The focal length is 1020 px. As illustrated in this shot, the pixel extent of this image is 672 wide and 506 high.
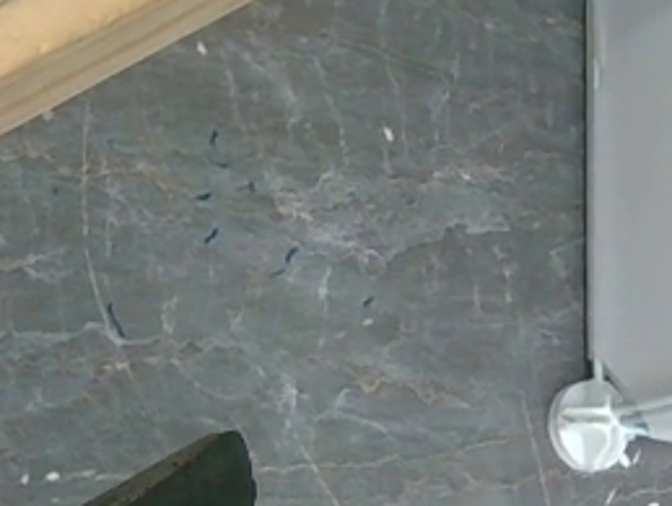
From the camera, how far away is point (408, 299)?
37.5 cm

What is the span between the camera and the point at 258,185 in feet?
1.19

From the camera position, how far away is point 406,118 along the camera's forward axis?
398 mm

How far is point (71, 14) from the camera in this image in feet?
0.97

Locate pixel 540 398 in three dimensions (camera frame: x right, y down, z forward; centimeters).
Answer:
(7.9, 5.6, 38.6)

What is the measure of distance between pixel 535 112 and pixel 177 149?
0.16m

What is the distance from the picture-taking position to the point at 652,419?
36.7 centimetres

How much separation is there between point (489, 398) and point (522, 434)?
0.065 ft

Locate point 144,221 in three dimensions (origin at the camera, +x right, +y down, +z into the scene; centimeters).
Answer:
(-5.9, -0.9, 34.2)

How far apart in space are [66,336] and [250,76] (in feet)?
0.37

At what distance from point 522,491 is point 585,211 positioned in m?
0.13

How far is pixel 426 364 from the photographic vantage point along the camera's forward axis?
37.0 centimetres

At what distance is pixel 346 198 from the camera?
1.236ft

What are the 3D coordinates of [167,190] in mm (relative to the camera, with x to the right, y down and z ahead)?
(-53, -20, 349)

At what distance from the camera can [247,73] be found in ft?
1.23

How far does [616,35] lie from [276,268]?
18.8 cm

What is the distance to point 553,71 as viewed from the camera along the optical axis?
0.44m

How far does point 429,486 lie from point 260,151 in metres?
0.13
